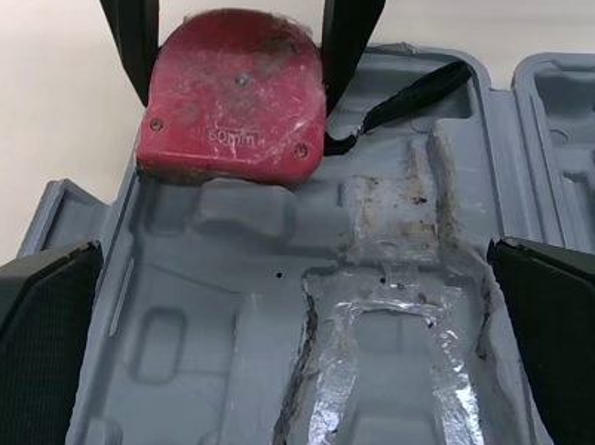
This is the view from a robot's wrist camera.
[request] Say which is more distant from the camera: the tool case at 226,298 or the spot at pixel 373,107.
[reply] spot at pixel 373,107
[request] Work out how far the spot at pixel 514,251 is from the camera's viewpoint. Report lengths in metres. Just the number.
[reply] 0.10
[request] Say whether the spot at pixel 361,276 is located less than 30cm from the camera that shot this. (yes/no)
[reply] yes
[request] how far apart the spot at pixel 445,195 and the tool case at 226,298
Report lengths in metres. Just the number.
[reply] 0.08
